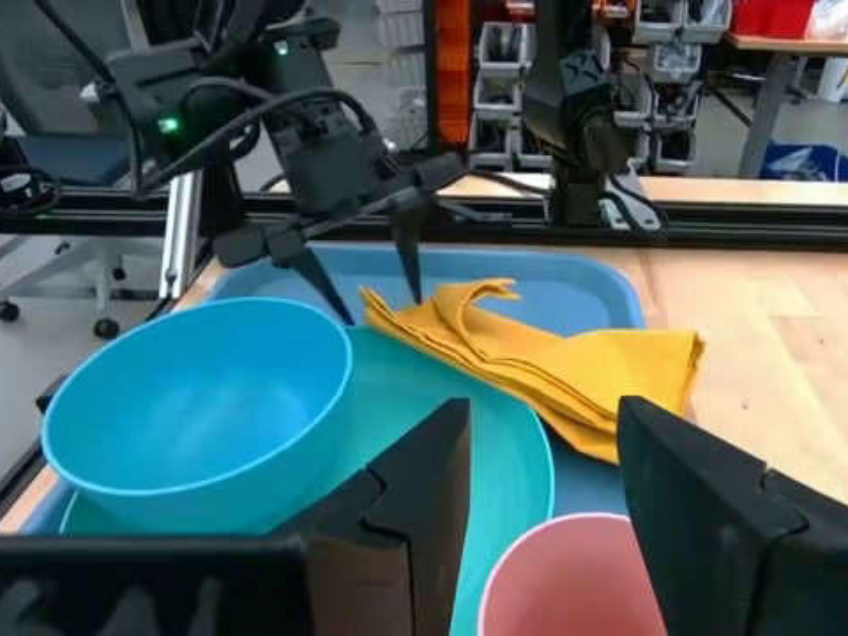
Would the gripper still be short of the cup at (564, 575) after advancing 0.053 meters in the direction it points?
Yep
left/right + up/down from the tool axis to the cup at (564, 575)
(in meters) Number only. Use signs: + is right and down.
(0.020, 0.115)
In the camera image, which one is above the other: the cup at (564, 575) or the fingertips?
The fingertips
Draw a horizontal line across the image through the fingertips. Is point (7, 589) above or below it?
Below
